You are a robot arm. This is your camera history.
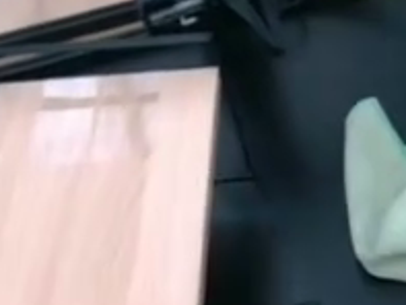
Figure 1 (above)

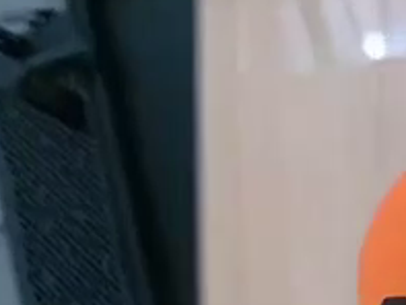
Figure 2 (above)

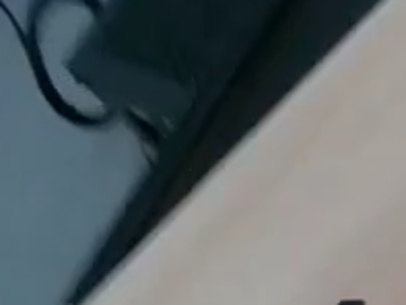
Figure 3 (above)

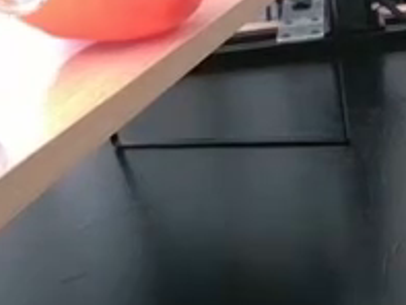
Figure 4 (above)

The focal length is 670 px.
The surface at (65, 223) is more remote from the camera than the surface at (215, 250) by 75 millimeters.
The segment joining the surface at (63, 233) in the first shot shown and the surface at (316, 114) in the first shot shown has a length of 317 millimeters.
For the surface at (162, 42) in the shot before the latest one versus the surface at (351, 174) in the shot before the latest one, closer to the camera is the surface at (351, 174) in the shot before the latest one.
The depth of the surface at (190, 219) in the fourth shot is 454 millimeters.
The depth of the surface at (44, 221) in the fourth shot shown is 497 millimeters.
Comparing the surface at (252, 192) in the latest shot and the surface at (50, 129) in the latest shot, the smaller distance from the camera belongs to the surface at (50, 129) in the latest shot.
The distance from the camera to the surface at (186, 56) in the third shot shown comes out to 890 millimeters.
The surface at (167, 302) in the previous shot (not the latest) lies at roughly 315 millimeters from the camera.
